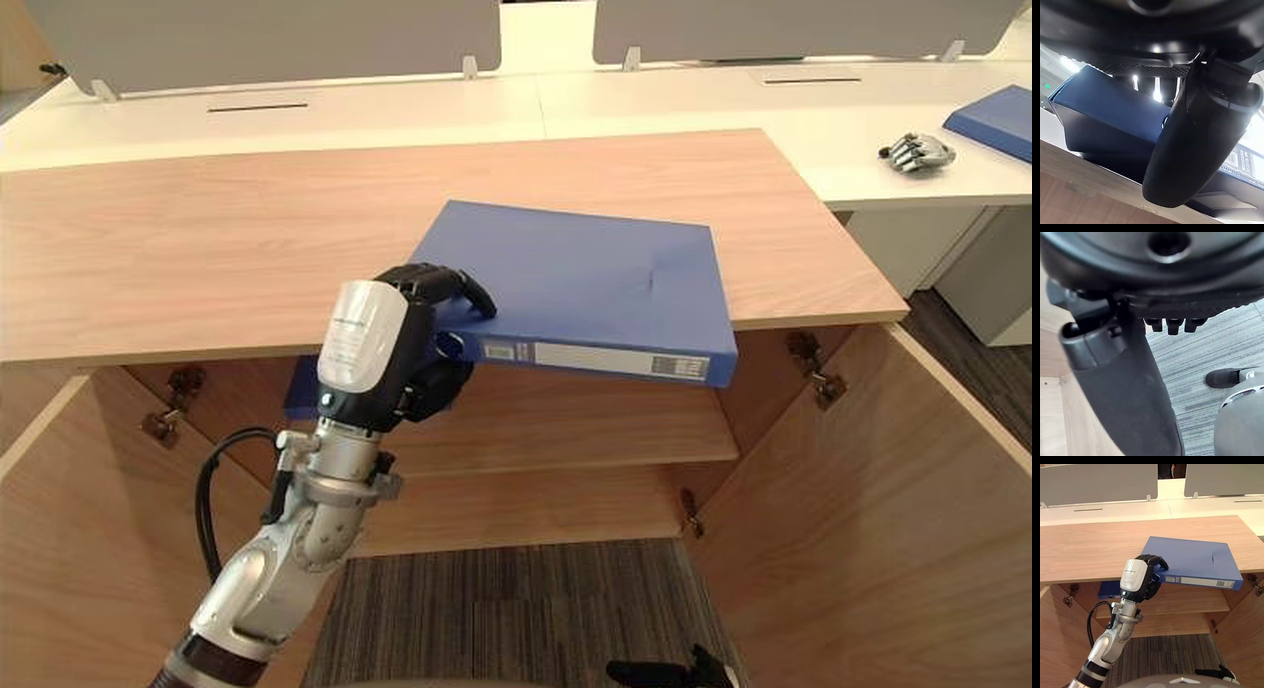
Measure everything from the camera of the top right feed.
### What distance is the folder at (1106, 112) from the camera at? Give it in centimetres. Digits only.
8.6

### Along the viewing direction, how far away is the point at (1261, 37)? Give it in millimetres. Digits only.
40

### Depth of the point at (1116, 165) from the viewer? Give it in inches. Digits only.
4.2

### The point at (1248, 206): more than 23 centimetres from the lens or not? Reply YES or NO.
NO

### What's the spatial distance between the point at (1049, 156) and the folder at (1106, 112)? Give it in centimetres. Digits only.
5.0

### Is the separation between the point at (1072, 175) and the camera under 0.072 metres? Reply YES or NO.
NO

